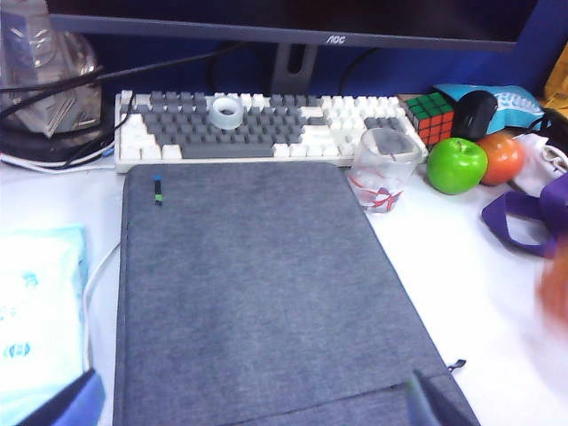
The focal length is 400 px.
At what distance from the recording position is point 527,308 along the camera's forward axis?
1.518ft

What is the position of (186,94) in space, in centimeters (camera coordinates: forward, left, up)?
(56.5, 14.6, 16.7)

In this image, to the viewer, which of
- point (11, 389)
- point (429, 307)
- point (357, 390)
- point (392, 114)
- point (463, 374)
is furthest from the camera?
point (392, 114)

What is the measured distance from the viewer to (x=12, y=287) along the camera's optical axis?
0.312m

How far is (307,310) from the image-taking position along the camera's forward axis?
1.237 feet

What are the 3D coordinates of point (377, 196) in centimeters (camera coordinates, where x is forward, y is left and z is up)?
(51.4, -11.0, 2.2)

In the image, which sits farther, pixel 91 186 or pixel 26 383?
pixel 91 186

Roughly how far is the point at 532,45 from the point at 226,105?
0.631 metres

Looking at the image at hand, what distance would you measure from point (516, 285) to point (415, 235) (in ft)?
0.424

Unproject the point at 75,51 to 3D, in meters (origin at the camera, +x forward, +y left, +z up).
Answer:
(0.456, 0.243, 0.184)

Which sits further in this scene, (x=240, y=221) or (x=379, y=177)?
(x=379, y=177)

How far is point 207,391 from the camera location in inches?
12.03

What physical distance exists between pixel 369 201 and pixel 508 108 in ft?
1.212

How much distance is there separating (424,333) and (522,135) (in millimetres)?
424

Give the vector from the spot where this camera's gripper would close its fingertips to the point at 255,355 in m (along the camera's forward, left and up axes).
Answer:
(0.239, 0.021, -0.079)

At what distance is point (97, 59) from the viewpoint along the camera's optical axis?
0.480 metres

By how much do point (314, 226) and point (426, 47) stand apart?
0.303 meters

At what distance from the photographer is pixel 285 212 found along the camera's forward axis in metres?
0.465

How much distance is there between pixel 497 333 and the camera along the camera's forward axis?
429mm

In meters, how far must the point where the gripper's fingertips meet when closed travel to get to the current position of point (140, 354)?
0.258

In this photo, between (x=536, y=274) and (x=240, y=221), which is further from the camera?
(x=536, y=274)

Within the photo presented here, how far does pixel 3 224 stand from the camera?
41.7cm

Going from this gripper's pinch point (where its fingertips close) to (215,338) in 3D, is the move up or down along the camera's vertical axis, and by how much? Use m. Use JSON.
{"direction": "down", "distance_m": 0.066}

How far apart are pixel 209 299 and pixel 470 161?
16.07 inches

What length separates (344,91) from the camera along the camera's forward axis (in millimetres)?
703

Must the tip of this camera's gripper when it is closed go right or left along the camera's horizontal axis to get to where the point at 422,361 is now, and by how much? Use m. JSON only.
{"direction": "right", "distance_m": 0.125}

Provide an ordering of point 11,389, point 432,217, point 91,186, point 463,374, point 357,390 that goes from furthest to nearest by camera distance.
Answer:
point 432,217
point 91,186
point 463,374
point 357,390
point 11,389
